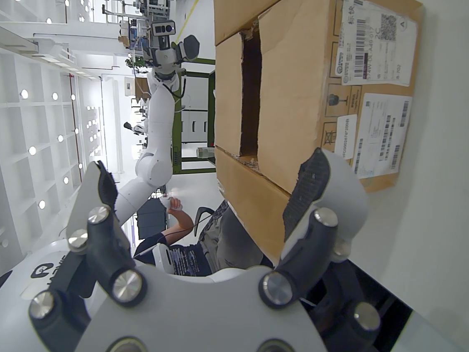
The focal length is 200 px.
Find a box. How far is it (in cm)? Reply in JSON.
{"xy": [295, 86], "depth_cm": 22.8}
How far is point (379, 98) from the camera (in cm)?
21.3
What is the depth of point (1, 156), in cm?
414.6
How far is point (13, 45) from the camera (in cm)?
424.2
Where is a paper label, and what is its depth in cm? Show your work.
Position in the image: (376, 37)
Edges: (372, 83), (381, 6)
Apparent size = √((381 - 372)² + (83 - 6)²) = 78 px
Physical size ≈ 7.8 cm
Depth = focal length × physical size / apparent size = 200 × 7.8 / 78 = 20.0 cm
